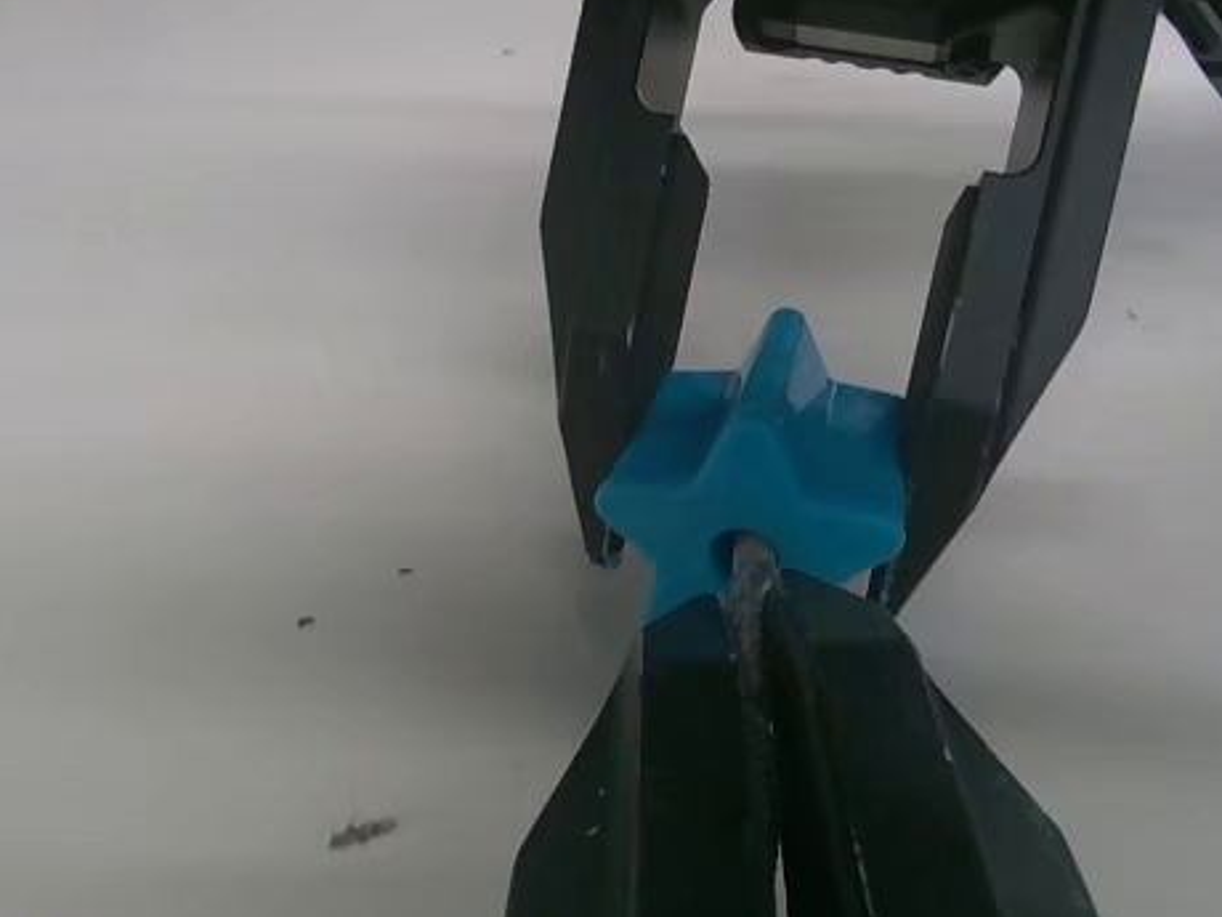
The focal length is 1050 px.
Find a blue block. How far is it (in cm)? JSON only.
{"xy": [766, 474], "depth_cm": 10.9}
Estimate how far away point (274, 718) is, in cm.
13.0
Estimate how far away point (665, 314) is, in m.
0.132
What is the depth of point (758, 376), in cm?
11.4
